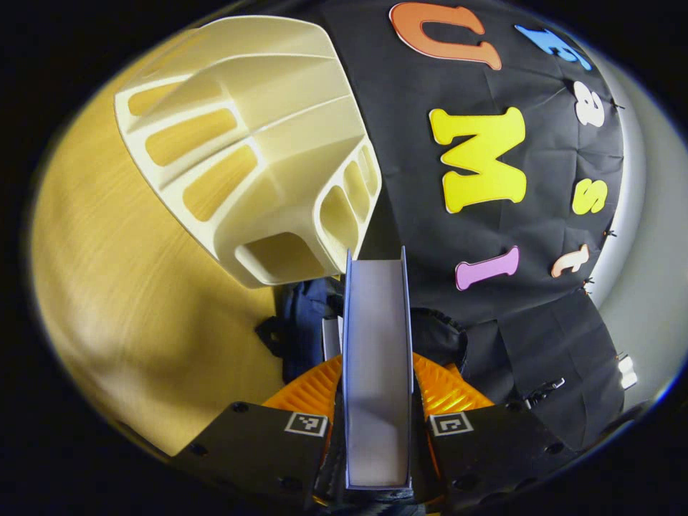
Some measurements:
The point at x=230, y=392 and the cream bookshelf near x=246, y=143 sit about 37.6 centimetres from each other.
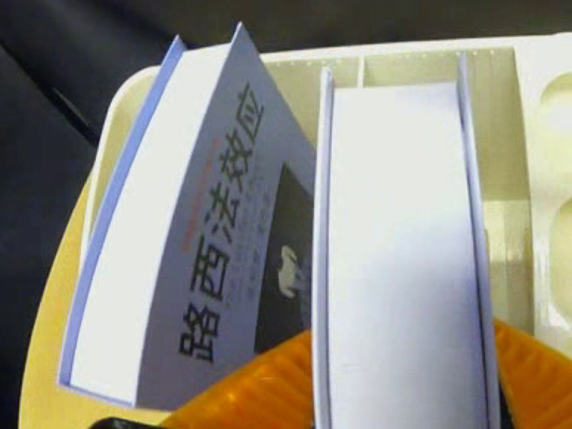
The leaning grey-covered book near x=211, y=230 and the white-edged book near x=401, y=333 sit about 6.9 centimetres from each other.
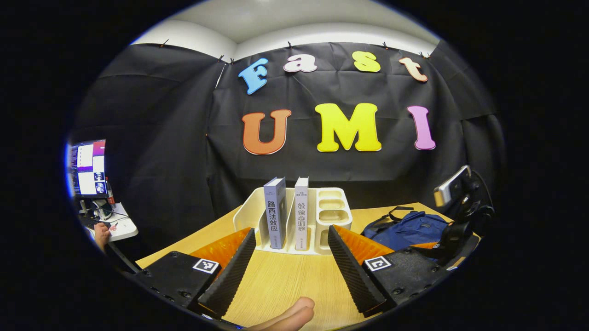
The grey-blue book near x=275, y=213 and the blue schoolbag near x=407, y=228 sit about 41.2 centimetres from each other.
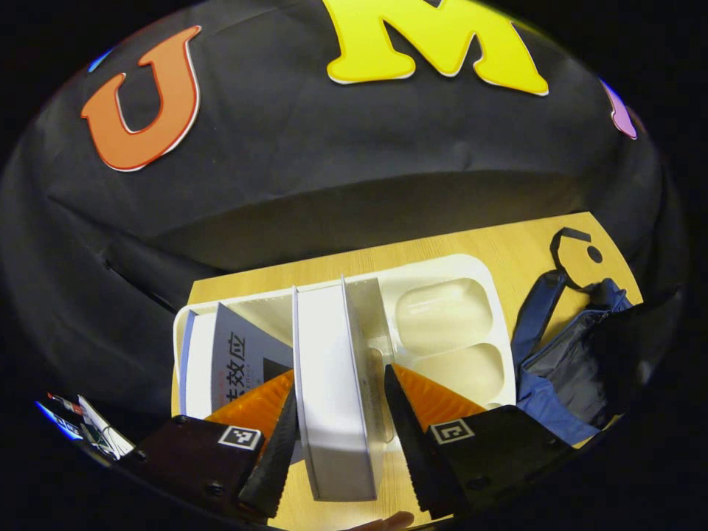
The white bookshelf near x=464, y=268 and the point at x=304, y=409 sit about 17.5 centimetres from each other.
